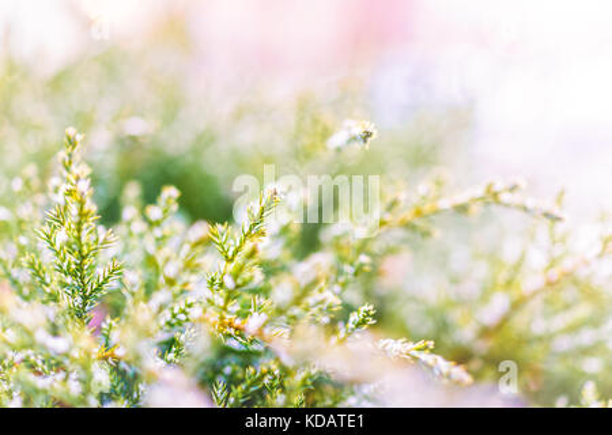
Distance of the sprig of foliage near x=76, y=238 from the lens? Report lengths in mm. 186 mm or so.
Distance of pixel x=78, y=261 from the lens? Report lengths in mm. 189 mm or so.
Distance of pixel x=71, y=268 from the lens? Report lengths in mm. 189 mm or so.
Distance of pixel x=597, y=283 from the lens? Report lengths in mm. 267 mm or so.
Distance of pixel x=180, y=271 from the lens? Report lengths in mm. 202 mm or so.
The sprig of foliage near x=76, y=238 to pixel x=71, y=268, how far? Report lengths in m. Roughly 0.011 m.
